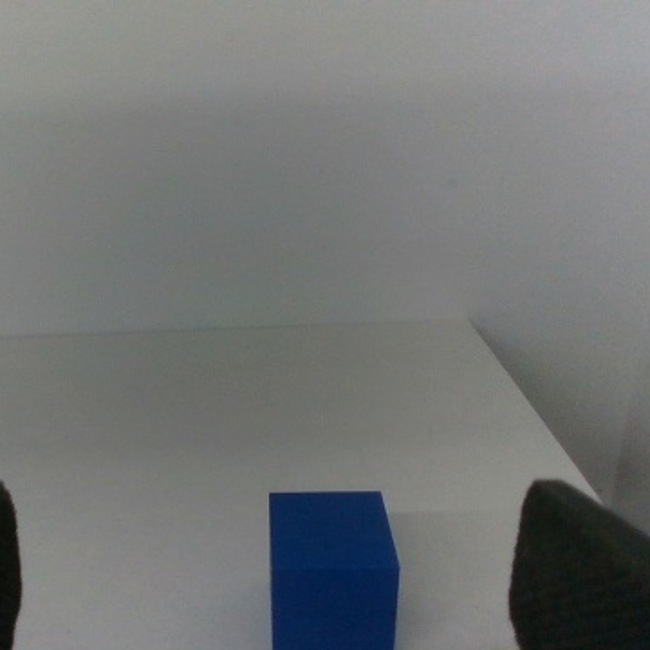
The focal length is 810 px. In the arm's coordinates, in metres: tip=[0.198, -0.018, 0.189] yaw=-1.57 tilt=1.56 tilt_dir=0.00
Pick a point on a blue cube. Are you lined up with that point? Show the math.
Blue cube: at (333, 567)
Going straight down, the gripper lands: below the image
Error right in the image ≈ 0.032 m
Error up in the image ≈ 0.163 m
Image right, in the arm's axes = (cos(yaw), sin(yaw)) = (cos(-1.57), sin(-1.57)) = (0.001, -1.000)
Image up, in the arm's axes = (-sin(yaw), cos(yaw)) = (1.000, 0.001)
Move = error right × image right + error up × image up = 0.032 × (0.001, -1.000) + 0.163 × (1.000, 0.001) = (0.163, -0.032) m
New position = tip + move = (0.198, -0.018) + (0.163, -0.032) = (0.361, -0.050) m
Length of the move = √(0.163² + (-0.032)²) = 0.166 m
Lined up (within 0.02 m)? 0.166 ≥ 0.02, so no
